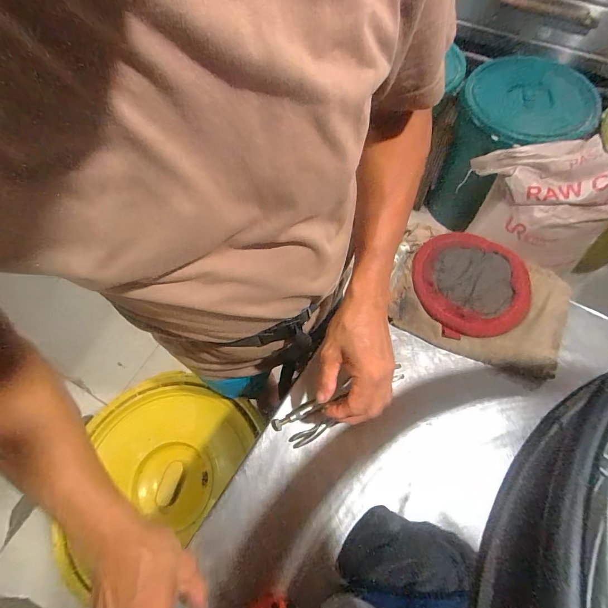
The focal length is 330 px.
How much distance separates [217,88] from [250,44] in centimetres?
2.6

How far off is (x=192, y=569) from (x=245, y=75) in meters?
0.398

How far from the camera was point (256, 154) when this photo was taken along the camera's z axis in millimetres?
201

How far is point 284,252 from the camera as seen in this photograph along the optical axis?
11.35 inches

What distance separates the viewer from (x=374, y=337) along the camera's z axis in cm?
34.5

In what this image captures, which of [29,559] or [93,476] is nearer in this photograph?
[93,476]

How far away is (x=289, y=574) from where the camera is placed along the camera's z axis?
358 mm

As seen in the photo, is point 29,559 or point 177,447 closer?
point 177,447

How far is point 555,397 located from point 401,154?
0.370 m

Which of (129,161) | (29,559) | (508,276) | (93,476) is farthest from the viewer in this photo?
(29,559)

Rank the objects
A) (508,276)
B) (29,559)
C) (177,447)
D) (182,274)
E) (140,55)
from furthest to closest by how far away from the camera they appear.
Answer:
(29,559) → (177,447) → (508,276) → (182,274) → (140,55)

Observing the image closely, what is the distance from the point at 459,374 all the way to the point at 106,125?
1.539 ft

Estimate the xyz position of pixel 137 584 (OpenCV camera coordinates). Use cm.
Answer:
(-13.8, 23.2, 27.0)

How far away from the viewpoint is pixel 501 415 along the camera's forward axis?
42.6 cm

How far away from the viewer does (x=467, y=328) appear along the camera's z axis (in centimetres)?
46.8

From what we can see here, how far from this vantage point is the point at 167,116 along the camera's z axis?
0.167m

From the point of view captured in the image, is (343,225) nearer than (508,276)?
Yes

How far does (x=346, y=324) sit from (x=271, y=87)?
0.750 feet

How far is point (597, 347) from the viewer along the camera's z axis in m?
0.479

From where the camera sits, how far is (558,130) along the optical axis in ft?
3.561

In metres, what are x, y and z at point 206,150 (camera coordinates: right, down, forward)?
(-0.056, -0.088, 0.188)

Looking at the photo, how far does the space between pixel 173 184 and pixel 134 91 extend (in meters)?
0.049

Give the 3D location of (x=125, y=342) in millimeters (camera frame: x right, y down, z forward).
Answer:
(-720, 156, 1315)
